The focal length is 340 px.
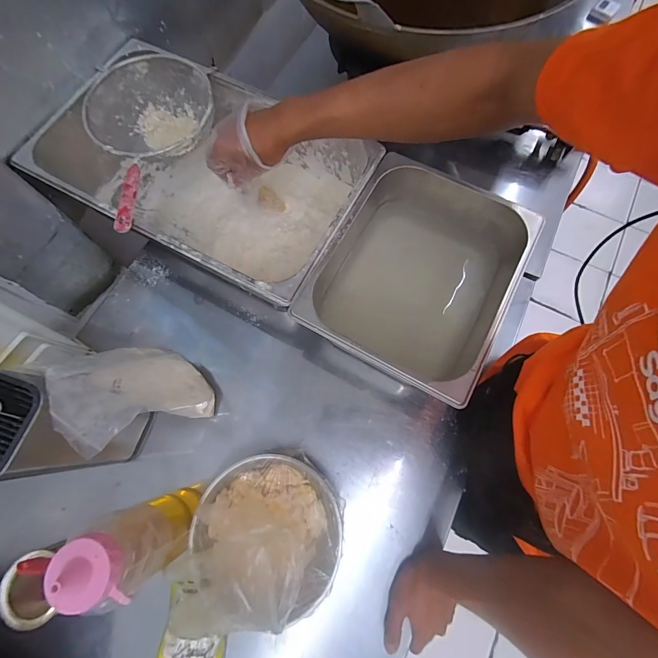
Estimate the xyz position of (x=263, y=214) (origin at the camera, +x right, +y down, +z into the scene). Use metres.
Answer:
(-0.125, -0.221, 0.642)

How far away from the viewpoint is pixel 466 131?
36.4 cm

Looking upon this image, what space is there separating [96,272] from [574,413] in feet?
2.327

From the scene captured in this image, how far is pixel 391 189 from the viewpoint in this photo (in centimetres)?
57.3

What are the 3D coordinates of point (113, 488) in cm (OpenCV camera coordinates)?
(-33.0, 24.4, 51.7)

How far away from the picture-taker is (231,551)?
1.315 feet

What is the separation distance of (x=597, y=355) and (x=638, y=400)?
52 mm

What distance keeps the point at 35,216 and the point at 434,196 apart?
60.7 cm

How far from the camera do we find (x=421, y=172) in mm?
543

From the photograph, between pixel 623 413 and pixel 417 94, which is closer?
pixel 623 413

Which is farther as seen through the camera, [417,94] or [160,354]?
[160,354]

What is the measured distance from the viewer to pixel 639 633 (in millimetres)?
209

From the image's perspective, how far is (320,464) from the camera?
545mm

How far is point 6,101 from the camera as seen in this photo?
1.597 feet

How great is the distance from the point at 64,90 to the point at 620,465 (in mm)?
881

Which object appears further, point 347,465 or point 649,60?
point 347,465

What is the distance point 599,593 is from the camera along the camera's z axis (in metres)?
0.242

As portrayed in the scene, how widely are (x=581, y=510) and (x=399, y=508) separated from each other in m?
0.283

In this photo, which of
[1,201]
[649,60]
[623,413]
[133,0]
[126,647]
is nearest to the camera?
[649,60]

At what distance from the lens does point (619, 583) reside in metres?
0.234

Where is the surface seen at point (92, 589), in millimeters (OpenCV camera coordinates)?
(-206, 227, 298)

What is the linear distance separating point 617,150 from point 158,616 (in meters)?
0.798

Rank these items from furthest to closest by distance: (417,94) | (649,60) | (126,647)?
(126,647) → (417,94) → (649,60)
